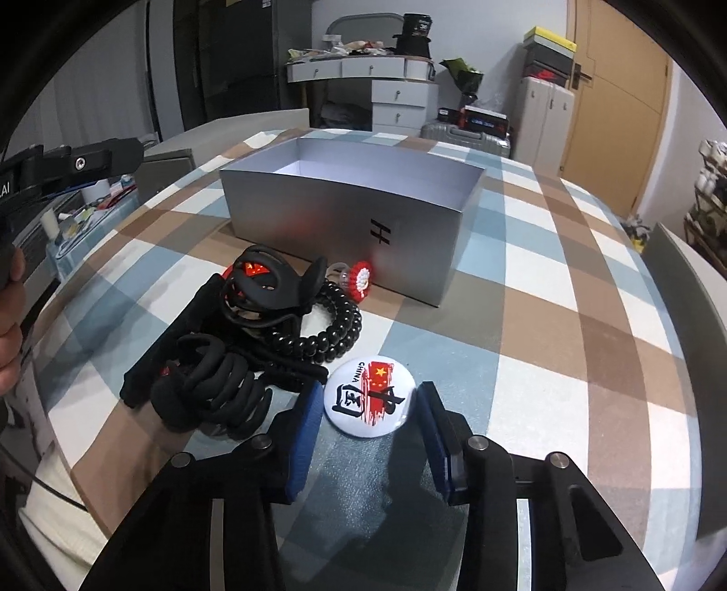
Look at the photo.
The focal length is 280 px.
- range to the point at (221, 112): 165.2 cm
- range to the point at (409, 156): 19.7 cm
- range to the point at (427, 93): 121.1 cm
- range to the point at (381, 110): 137.0 cm
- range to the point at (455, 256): 14.8 cm
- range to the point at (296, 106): 159.8 cm
